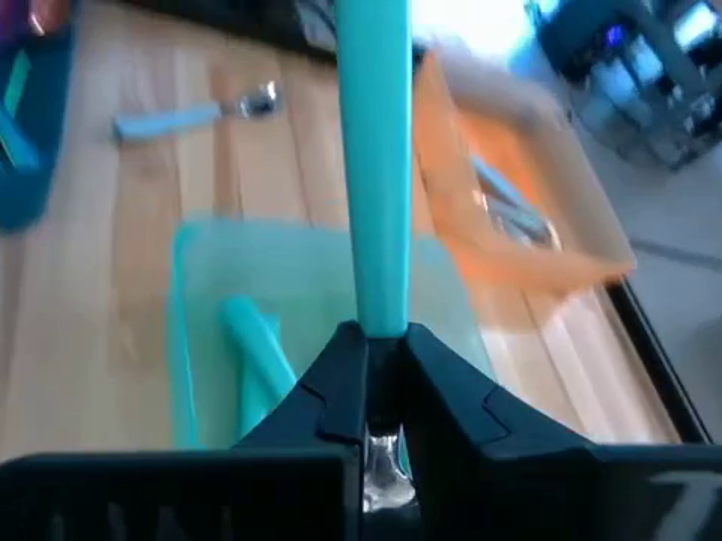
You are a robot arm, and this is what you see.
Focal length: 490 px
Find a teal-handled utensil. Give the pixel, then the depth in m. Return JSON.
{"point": [372, 179], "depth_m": 0.09}

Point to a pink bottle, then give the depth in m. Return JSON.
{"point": null, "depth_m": null}

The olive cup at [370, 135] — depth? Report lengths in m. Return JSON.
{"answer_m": null}

